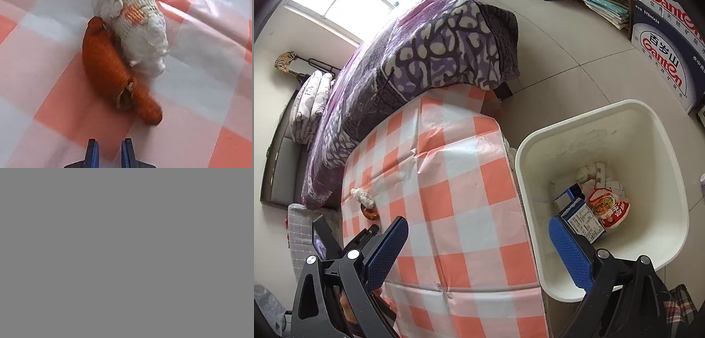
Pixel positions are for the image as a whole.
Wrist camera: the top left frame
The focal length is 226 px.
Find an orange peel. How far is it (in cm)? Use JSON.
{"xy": [114, 72], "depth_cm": 12.8}
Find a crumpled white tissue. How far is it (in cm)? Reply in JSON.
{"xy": [132, 18], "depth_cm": 12.7}
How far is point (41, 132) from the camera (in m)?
0.131
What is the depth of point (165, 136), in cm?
13.4
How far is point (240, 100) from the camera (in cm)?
14.3
